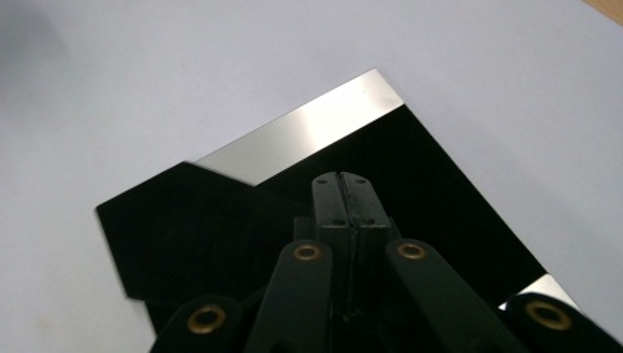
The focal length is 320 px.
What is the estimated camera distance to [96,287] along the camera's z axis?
15.0 centimetres

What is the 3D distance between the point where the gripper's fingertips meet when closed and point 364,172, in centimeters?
5.5

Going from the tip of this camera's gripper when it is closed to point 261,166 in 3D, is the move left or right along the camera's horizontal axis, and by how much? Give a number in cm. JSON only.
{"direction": "left", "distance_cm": 3.4}

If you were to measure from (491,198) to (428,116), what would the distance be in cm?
5.3

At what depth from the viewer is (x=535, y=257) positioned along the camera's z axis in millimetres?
146

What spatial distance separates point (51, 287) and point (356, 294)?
15.5 cm

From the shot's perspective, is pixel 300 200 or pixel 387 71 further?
pixel 387 71

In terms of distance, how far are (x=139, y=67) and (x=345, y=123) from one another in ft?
0.433

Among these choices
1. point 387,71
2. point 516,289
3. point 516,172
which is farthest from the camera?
point 387,71

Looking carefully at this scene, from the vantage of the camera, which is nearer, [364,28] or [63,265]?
[63,265]

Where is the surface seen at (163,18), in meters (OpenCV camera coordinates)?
(-0.097, -0.104, 0.208)

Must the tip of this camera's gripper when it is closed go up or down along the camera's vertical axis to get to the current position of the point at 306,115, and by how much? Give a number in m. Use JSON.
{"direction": "up", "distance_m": 0.040}

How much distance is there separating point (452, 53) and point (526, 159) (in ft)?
0.244

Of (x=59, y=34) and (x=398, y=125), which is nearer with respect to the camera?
(x=398, y=125)

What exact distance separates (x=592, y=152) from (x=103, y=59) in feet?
0.932

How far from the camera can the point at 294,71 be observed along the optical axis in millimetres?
188

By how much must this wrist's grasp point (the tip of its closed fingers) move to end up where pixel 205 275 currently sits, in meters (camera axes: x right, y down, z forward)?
(-0.055, 0.037, 0.026)

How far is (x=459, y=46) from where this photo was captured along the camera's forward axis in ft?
0.624

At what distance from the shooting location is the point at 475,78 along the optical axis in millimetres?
182

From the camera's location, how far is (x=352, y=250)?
0.252ft

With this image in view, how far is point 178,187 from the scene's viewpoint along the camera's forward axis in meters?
0.163

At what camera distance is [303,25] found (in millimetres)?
200

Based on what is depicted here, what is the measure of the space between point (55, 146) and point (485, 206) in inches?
9.13

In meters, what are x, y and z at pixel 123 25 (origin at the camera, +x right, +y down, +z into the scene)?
(-0.122, -0.098, 0.207)

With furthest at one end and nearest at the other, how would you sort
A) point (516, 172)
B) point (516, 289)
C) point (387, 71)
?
point (387, 71)
point (516, 172)
point (516, 289)

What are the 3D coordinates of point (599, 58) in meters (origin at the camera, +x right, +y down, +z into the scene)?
(0.167, -0.068, 0.184)

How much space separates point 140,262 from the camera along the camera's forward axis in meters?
0.151
